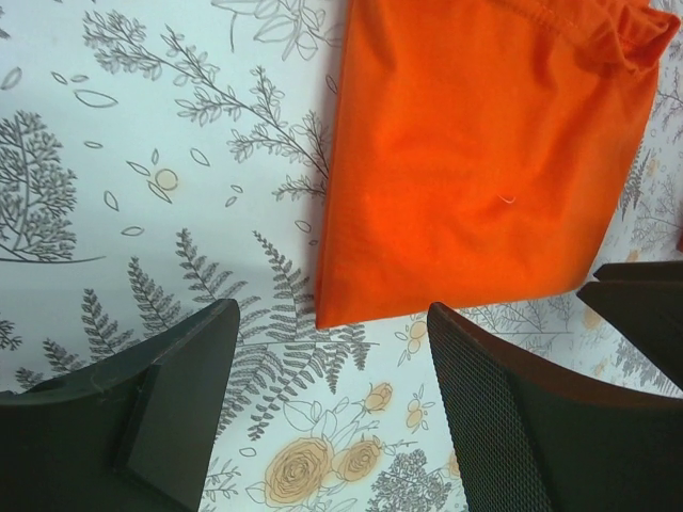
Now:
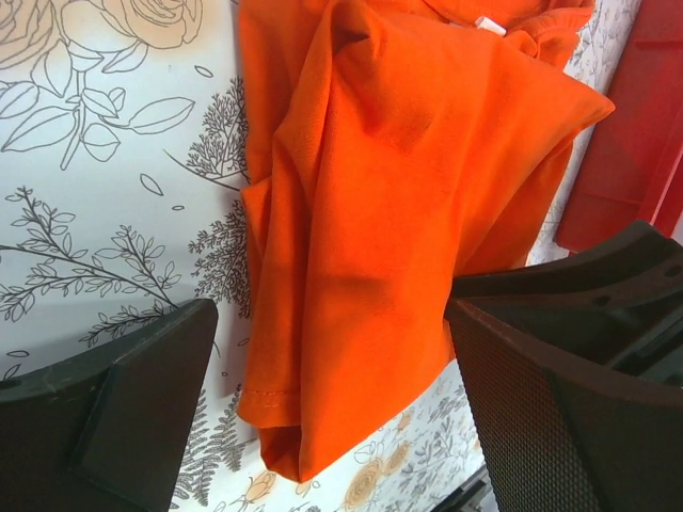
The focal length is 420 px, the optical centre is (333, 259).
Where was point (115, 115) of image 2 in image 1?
[317, 29]
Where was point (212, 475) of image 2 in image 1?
[342, 364]
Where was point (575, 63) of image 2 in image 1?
out of view
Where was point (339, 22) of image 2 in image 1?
out of view
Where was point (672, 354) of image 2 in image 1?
out of view
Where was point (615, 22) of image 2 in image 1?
out of view
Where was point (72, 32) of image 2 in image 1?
out of view
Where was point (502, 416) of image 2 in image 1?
on the gripper
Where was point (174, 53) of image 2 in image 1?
out of view
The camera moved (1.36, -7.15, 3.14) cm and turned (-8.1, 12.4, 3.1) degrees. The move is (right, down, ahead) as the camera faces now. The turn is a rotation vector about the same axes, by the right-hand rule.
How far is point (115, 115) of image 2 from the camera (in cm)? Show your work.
Match in image 1: (317, 29)
Lens distortion: small
Without the rotation = (317, 29) rotated by (8.1, -12.4, -3.1) degrees = (201, -62)
Shift in y = -62 - 115 = -177 px
Pixels from centre = -62 - 259 = -321 px
Depth = (focal length * move down - pixels from centre * move ahead) / shift = (420 * (-7.15) - (-321) * 3.14) / (-177) = (-3003 - (-1007.94)) / (-177) = -1995.06 / (-177) = 11.3 cm
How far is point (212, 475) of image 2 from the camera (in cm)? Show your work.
Match in image 1: (342, 364)
Lens distortion: small
Without the rotation = (342, 364) rotated by (8.1, -12.4, -3.1) degrees = (255, 306)
Shift in y = 306 - 475 = -169 px
Pixels from centre = 306 - 259 = 47 px
Depth = (focal length * move down - pixels from centre * move ahead) / shift = (420 * (-7.15) - 47 * 3.14) / (-169) = (-3003 - 147.58) / (-169) = -3150.58 / (-169) = 18.6 cm
